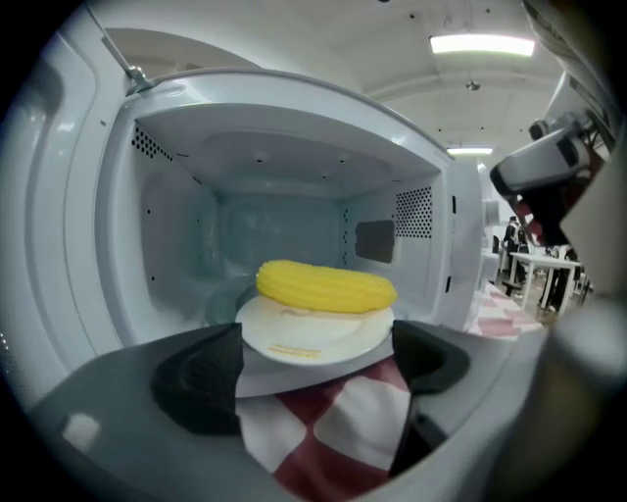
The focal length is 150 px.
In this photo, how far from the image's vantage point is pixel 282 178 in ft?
0.777

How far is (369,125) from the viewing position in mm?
91

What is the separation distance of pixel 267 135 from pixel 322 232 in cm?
27.7

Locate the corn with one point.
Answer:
(326,285)

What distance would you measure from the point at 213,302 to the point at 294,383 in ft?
0.469

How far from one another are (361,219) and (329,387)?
0.934ft

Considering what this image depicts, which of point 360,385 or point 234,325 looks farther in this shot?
point 360,385

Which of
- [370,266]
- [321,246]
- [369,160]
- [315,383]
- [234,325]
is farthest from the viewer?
[321,246]

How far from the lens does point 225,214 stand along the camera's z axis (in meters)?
0.281

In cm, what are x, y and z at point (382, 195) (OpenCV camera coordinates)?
(11.6, -9.6, 23.3)

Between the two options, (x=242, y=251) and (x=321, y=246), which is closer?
(x=242, y=251)

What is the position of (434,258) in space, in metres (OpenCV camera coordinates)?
(0.142, 0.009, 0.149)

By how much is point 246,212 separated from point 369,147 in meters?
0.270

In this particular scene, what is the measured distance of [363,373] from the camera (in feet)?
0.384

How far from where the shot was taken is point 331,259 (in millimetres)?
391

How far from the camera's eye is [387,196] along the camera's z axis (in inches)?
8.73

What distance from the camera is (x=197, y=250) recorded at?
19.4 cm

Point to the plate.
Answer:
(314, 335)

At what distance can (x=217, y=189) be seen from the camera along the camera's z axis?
22.7 centimetres
